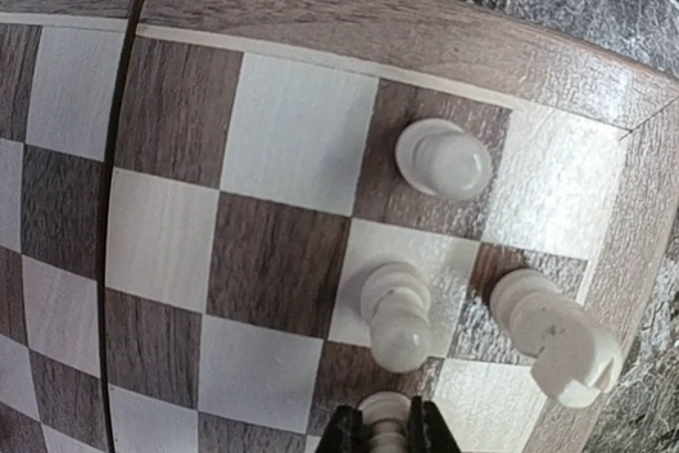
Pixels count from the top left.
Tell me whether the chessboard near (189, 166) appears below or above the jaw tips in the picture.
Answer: The chessboard near (189, 166) appears above the jaw tips in the picture.
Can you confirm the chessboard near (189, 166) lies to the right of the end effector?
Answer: Nope.
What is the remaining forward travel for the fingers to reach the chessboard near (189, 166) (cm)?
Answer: The fingertips would draw even with the chessboard near (189, 166) after a forward move of 2.3 cm.
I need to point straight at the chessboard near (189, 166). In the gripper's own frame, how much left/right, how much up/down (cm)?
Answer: Aligning the claw with the chessboard near (189, 166) in the gripper's frame takes 4.4 cm left and 5.4 cm up.
